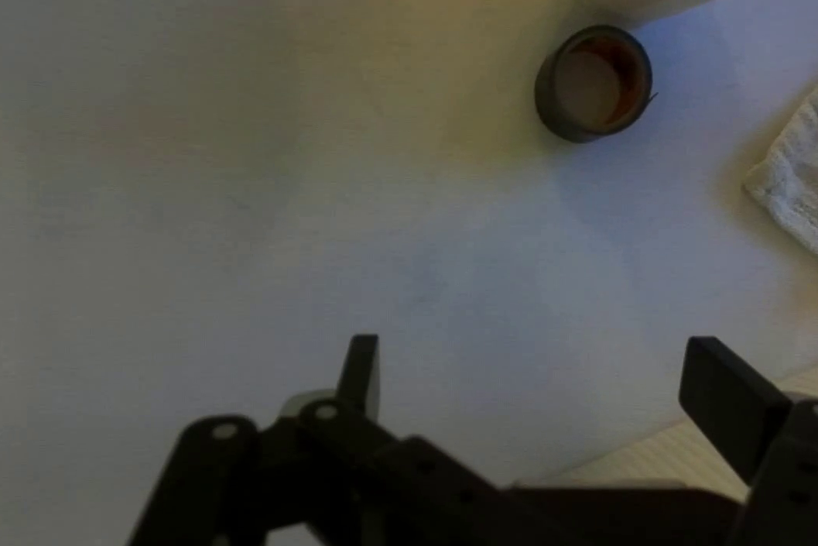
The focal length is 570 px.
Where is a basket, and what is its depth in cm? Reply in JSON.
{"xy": [671, 457], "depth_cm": 28.5}
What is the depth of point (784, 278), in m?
0.295
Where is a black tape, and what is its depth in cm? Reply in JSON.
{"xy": [625, 76], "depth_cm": 26.7}
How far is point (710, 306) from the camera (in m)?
0.295
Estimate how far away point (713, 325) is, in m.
0.296
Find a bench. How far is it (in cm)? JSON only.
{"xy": [424, 248], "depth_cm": 28.2}
